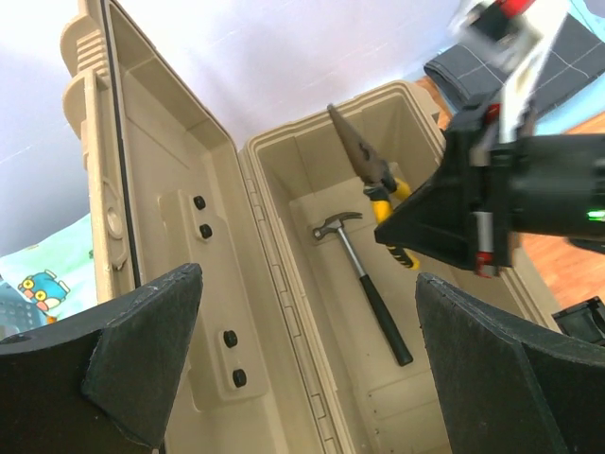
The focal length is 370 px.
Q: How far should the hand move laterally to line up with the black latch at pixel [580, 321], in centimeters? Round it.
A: 28 centimetres right
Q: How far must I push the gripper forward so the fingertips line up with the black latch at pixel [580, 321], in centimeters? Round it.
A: 10 centimetres
